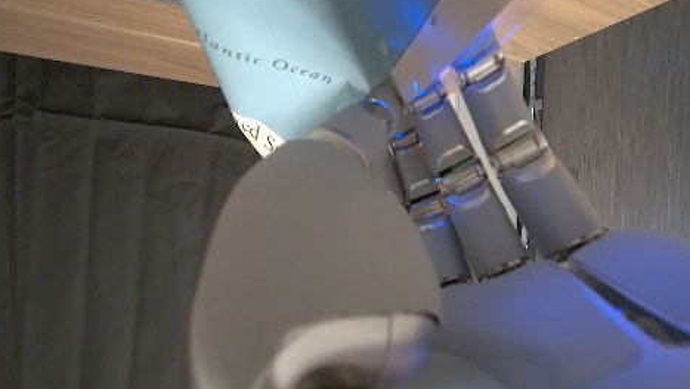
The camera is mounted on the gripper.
Seen from the camera, the point at (x=659, y=114) lies at a depth of 118.4 cm.
The range from the camera to the point at (x=686, y=232) is 111.1 cm.
Seen from the camera, of the point at (x=89, y=176) and the point at (x=593, y=144) the further one is the point at (x=593, y=144).
The distance of the point at (x=659, y=114) from the point at (x=593, y=144) is about 24.3 cm.
The point at (x=223, y=201) has a depth from the camera of 69.7 cm.
